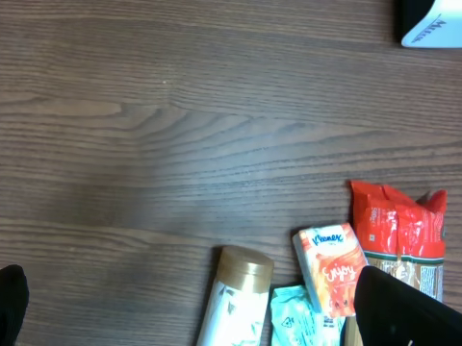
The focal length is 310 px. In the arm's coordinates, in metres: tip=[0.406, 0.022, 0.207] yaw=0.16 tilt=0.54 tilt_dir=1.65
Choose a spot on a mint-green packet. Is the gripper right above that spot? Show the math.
Mint-green packet: at (304, 328)
Going straight down, the gripper lands at: (175, 226)
Error right in the picture ~ 0.118 m
Error up in the picture ~ -0.089 m
Picture right, in the arm's axes = (cos(yaw), sin(yaw)) = (cos(0.16), sin(0.16)) = (0.987, 0.159)
Picture up, in the arm's axes = (-sin(yaw), cos(yaw)) = (-0.159, 0.987)
Move = error right * picture right + error up * picture up = 0.118 * (0.987, 0.159) + (-0.089) * (-0.159, 0.987) = (0.131, -0.069) m
Goal = tip + move = (0.406, 0.022) + (0.131, -0.069) = (0.537, -0.047) m
Distance to move = sqrt(0.131**2 + (-0.069)**2) = 0.148 m
Lined up (within 0.02 m)? 0.148 >= 0.02, so no
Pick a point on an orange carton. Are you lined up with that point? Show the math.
Orange carton: at (330, 253)
Going straight down, the gripper lands at: (175, 226)
Error right in the picture ~ 0.140 m
Error up in the picture ~ -0.020 m
Picture right, in the arm's axes = (cos(yaw), sin(yaw)) = (cos(0.16), sin(0.16)) = (0.987, 0.159)
Picture up, in the arm's axes = (-sin(yaw), cos(yaw)) = (-0.159, 0.987)
Move = error right * picture right + error up * picture up = 0.140 * (0.987, 0.159) + (-0.020) * (-0.159, 0.987) = (0.141, 0.003) m
Goal = tip + move = (0.406, 0.022) + (0.141, 0.003) = (0.547, 0.025) m
Distance to move = sqrt(0.141**2 + 0.003**2) = 0.141 m
Lined up (within 0.02 m)? 0.141 >= 0.02, so no
